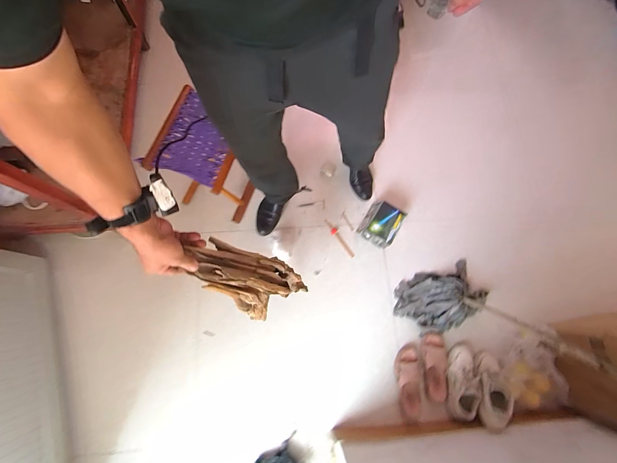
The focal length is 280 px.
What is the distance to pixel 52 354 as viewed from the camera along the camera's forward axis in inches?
39.27

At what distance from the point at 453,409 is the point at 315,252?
0.78 meters

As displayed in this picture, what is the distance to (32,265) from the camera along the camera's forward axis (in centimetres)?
105.9

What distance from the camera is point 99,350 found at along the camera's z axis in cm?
108.3

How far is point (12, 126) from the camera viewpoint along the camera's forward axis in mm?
291

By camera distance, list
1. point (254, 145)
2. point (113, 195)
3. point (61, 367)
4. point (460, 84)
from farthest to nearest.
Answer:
1. point (460, 84)
2. point (61, 367)
3. point (254, 145)
4. point (113, 195)

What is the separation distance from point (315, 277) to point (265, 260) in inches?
17.85

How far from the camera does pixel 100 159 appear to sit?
1.189 ft

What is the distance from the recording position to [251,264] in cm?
74.1

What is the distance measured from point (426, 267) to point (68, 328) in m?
1.45

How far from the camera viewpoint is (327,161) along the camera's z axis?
1.33 meters

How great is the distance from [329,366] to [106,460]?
88.0cm

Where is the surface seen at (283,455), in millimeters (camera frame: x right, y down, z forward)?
(-87, 776, 980)

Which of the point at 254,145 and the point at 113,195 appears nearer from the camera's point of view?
the point at 113,195

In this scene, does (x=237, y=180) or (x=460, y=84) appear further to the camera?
(x=460, y=84)

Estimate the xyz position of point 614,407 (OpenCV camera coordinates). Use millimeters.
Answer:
(976, 560, 905)

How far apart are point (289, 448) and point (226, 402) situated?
28.4 centimetres

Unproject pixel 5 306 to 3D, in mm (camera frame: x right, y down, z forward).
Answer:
(-1035, 256, 956)

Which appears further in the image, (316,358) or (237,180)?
(237,180)

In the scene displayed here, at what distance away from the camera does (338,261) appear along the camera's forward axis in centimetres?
121.9

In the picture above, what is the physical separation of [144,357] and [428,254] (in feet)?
4.11

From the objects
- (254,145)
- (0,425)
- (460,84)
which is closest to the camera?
(254,145)

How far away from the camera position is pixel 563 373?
41.34 inches
